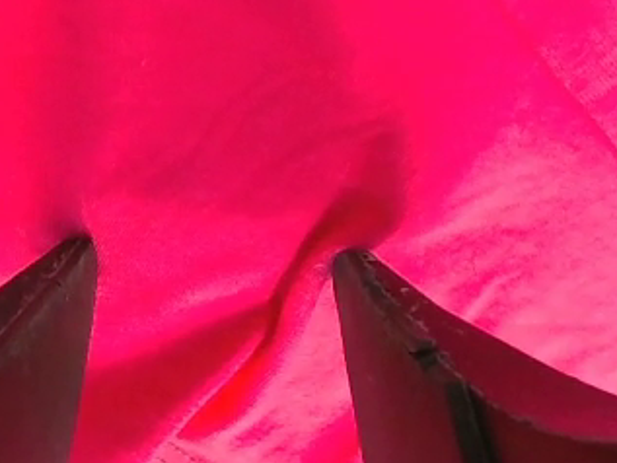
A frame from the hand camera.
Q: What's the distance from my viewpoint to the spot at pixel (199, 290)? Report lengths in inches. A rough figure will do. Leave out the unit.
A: 6
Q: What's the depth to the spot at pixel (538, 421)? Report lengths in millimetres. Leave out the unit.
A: 66
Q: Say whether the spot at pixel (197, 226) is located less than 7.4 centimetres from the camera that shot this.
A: no
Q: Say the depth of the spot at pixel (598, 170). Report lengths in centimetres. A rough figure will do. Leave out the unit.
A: 15
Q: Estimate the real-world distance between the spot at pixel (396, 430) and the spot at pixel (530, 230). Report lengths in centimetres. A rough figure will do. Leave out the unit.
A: 6
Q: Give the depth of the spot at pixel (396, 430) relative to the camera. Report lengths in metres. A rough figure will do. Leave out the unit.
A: 0.11
